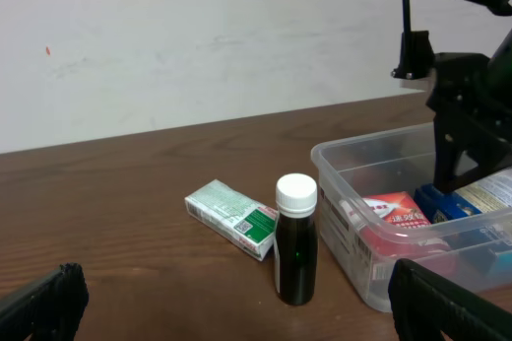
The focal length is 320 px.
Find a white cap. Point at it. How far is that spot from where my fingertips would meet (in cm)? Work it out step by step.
Where the fingertips would meet: at (227, 277), depth ≈ 9.5 cm
White cap: at (296, 187), depth ≈ 23.0 cm
Forward = object depth - fingertip depth = 23.0 - 9.5 = 13.5 cm
Right of the fingertips ≈ 4.8 cm
Down from the fingertips ≈ -1.7 cm
Total distance = sqrt(forward^2 + right^2 + down^2) = sqrt(13.5^2 + 4.8^2 + (-1.7)^2) = 14.4 cm
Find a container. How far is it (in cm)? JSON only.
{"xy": [375, 164], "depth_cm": 33.1}
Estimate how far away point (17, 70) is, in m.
0.531
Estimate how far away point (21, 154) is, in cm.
59.0
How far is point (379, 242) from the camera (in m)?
0.216
